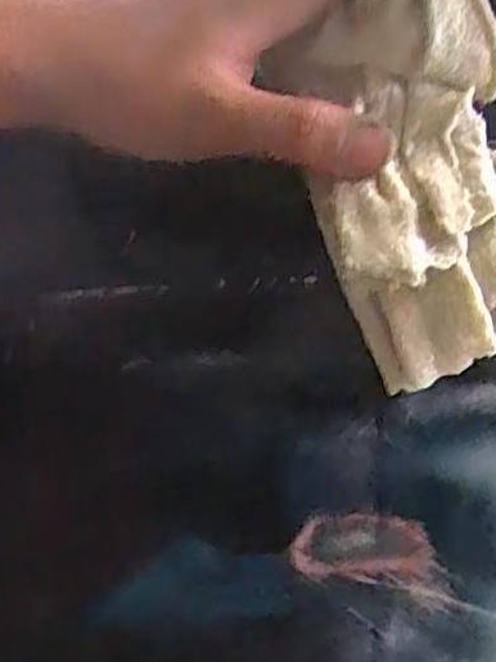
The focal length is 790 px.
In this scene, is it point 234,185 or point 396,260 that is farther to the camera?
point 234,185

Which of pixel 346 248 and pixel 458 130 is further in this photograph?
pixel 458 130

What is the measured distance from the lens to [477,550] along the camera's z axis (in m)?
0.291

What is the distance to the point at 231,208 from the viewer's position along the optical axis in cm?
30.2

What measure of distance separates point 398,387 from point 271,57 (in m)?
0.129

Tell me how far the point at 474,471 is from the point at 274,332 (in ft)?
0.307

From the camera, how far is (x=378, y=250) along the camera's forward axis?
26.9 centimetres

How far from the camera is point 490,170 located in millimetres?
300

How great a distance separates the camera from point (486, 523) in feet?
0.956

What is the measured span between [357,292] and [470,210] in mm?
52

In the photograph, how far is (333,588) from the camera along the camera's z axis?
0.288 m

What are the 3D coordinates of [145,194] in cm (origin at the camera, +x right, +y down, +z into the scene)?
(-4.0, -5.3, 31.8)

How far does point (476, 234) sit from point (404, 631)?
0.491 feet

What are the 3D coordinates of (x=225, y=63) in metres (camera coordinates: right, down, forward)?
(-0.007, -0.094, 0.289)

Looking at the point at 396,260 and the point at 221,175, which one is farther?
the point at 221,175

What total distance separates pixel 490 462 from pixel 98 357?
156 mm

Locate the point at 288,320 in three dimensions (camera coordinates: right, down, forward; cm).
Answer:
(1.5, -0.4, 29.6)

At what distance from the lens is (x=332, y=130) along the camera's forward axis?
0.282m

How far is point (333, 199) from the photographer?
287 millimetres

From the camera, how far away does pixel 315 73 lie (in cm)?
30.2

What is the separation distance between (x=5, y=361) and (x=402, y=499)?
16.1cm
